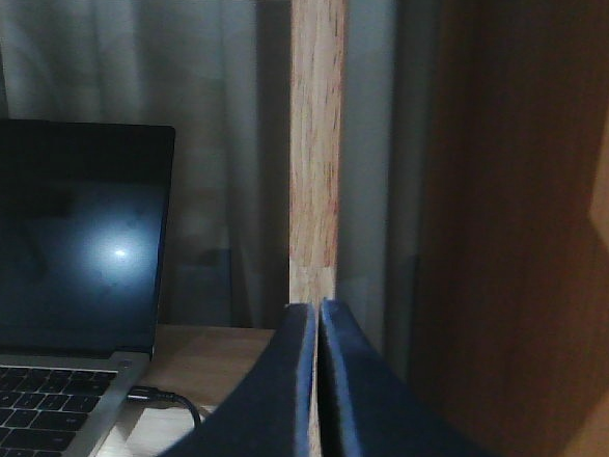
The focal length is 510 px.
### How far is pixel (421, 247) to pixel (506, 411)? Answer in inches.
8.5 inches

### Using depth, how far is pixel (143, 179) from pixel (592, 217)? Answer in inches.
15.2 inches

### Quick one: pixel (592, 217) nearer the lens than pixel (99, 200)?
yep

